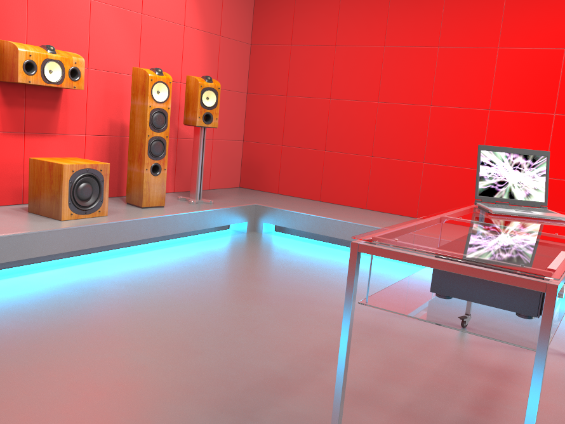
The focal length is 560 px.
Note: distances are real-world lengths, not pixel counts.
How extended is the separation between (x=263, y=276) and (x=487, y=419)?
1854 millimetres

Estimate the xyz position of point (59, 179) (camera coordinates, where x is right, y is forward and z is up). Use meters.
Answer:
(-1.38, 3.54, 0.20)

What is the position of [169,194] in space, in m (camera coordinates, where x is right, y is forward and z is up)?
(-1.02, 5.11, 0.16)

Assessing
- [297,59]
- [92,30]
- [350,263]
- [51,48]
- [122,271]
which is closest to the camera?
[350,263]

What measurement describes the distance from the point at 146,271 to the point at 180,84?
2.19 meters

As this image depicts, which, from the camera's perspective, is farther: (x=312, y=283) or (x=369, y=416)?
(x=312, y=283)

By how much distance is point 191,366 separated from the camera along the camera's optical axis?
2261 mm

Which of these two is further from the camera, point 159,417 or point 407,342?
point 407,342

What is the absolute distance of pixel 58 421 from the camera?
180 centimetres

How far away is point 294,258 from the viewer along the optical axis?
165 inches

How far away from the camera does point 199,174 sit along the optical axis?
475 centimetres

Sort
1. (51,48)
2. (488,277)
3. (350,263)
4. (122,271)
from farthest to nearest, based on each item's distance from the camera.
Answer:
1. (51,48)
2. (122,271)
3. (350,263)
4. (488,277)

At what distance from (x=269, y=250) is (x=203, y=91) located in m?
1.40

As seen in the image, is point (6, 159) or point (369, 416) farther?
point (6, 159)

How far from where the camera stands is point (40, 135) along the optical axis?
4028 mm

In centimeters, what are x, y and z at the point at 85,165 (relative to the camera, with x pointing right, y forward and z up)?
(-126, 364, 30)

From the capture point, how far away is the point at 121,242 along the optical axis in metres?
3.77

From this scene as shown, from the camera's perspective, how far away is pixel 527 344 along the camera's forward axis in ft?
4.80

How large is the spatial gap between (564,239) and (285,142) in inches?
158

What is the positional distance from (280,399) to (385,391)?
0.43 m

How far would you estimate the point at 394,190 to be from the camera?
5122 millimetres

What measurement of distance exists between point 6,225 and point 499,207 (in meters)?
2.70

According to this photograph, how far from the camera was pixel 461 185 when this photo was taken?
15.7 feet
